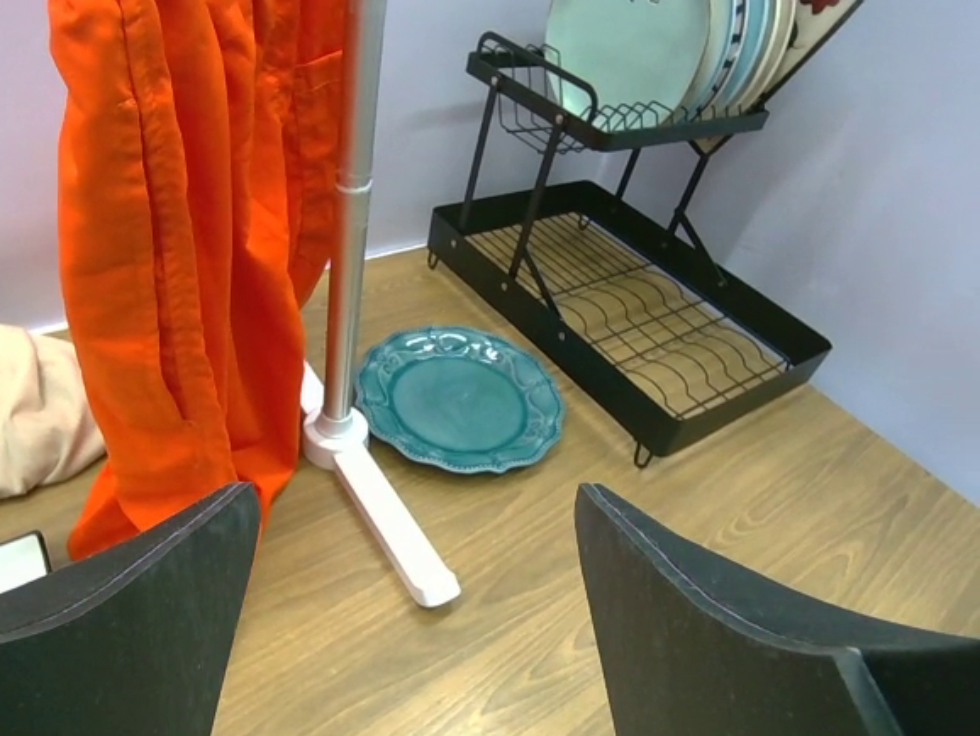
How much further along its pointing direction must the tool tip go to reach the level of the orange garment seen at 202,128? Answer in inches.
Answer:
Around 6.4in
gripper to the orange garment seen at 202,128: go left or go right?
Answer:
Left
